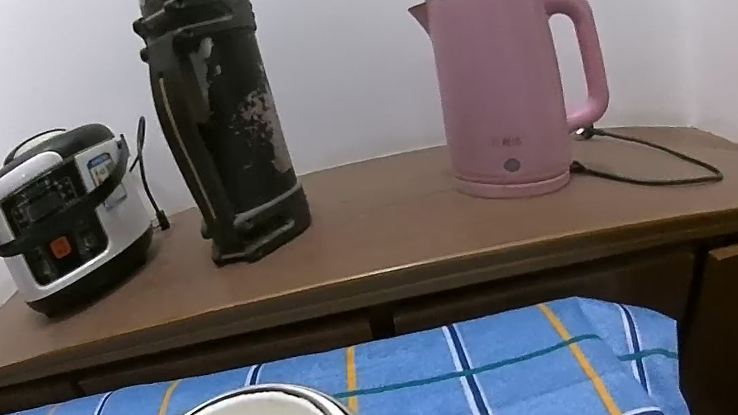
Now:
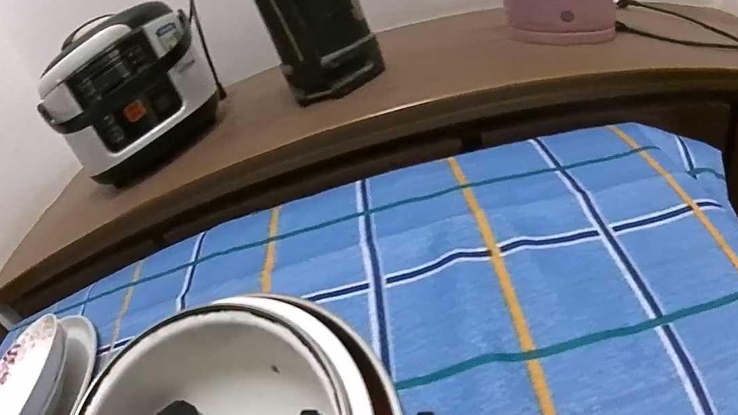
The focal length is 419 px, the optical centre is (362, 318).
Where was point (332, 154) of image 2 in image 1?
[232, 332]
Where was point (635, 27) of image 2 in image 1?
[594, 168]
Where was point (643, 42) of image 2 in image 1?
[601, 187]
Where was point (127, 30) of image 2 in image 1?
[59, 159]
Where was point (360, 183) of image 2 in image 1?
[253, 371]
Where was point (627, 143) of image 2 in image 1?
[556, 333]
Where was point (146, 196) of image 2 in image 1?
[64, 341]
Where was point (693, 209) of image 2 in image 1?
out of view
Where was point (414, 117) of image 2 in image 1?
[317, 300]
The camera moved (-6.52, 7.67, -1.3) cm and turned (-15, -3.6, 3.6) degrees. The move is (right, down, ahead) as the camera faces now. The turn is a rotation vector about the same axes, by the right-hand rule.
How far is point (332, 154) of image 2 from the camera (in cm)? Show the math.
In image 1: (232, 332)
Lens distortion: too large to triangulate
Depth by eye ~ 36.2 cm
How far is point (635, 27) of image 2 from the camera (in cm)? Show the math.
In image 1: (594, 168)
Lens distortion: too large to triangulate
Depth by eye ~ 36.4 cm
